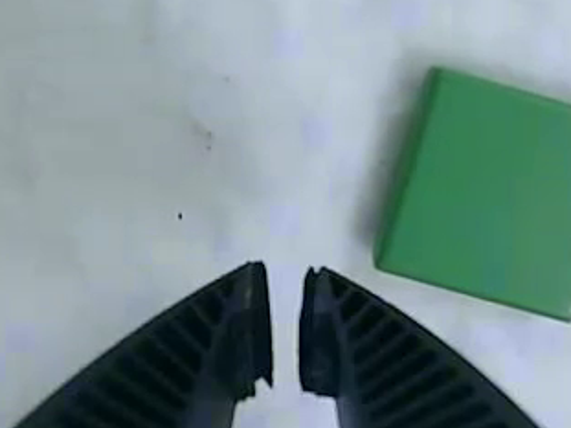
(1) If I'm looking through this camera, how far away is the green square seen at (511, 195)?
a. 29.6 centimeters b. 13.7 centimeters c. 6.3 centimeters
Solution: b
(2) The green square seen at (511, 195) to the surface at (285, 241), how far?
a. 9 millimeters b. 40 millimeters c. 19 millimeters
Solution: b
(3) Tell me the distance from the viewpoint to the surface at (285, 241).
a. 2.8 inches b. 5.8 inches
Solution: b
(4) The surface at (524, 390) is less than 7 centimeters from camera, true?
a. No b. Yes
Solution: a
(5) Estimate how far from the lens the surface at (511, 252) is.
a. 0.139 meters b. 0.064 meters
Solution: a
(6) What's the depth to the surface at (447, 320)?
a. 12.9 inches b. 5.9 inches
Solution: b
